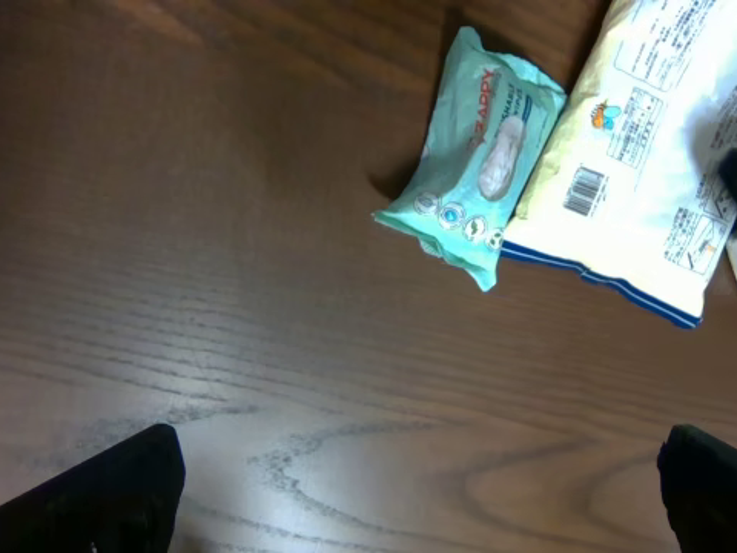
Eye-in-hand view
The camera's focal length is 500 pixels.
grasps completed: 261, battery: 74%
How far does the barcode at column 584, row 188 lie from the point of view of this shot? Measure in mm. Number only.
258

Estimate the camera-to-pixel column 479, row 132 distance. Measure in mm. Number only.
244

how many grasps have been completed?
261 grasps

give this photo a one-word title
packets

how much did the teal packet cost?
can't tell from a photo

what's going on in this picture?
a small teal wipes packet and a bigger pale yellow and white package lie on a dark wooden surface, with black gripper tips showing at the bottom corners.

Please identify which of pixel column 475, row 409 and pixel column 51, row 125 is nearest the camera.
pixel column 51, row 125

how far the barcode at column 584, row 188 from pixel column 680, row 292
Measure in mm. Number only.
85

